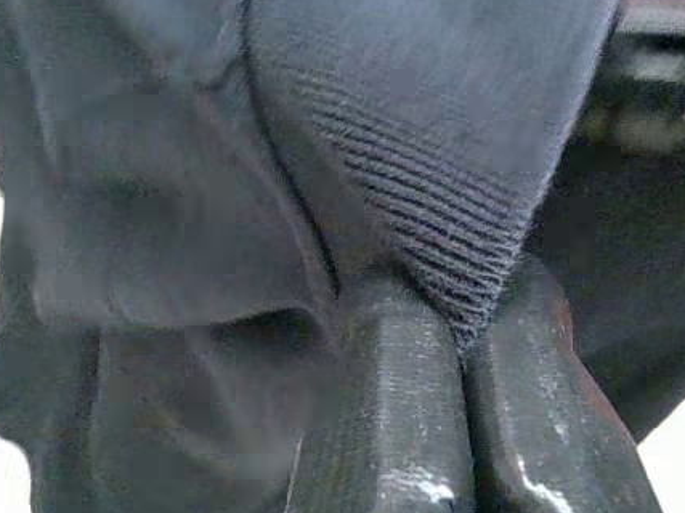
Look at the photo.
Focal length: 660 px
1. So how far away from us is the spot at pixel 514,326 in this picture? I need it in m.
0.066 m
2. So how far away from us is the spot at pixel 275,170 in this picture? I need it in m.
0.103 m
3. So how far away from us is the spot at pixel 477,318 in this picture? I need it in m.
0.070 m
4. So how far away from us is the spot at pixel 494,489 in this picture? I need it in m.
0.057 m
